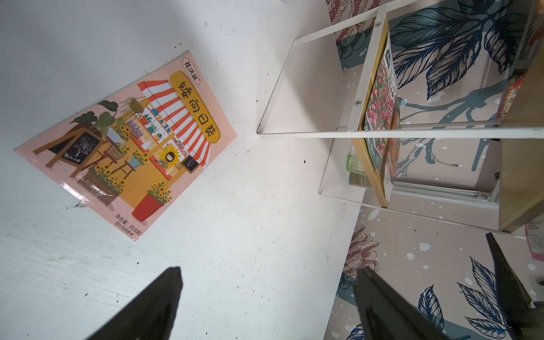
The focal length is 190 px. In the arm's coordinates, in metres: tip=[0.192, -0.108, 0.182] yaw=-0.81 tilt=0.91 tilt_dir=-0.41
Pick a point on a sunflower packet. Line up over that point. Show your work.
Sunflower packet: pixel (126, 146)
Spot straight below the gripper: (145, 200)
Gap right in the picture: about -0.012 m
Gap up in the picture: about 0.054 m
Picture right, in the arm's axes = (cos(yaw), sin(yaw)) = (cos(-0.81), sin(-0.81)) = (0.689, -0.724)
Picture up, in the arm's axes = (-sin(yaw), cos(yaw)) = (0.724, 0.689)
Move = gap right * picture right + gap up * picture up = -0.012 * (0.689, -0.724) + 0.054 * (0.724, 0.689) = (0.031, 0.046) m
Goal = tip + move = (0.192, -0.108) + (0.031, 0.046) = (0.223, -0.062) m
Length of the move = sqrt(0.031^2 + 0.046^2) = 0.055 m
Lined up before the move (within 0.02 m)? 0.055 >= 0.02, so no
